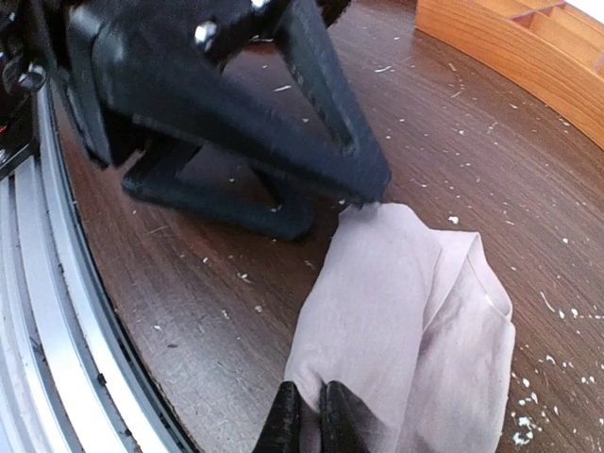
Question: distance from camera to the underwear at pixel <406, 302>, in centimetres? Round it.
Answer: 10 centimetres

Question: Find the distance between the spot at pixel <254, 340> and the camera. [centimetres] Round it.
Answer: 12 centimetres

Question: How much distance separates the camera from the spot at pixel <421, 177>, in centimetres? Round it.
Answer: 16 centimetres

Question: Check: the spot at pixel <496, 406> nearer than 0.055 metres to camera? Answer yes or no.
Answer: no

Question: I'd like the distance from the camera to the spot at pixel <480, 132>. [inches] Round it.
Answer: 7 inches

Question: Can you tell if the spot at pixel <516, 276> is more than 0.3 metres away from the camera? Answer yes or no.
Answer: no

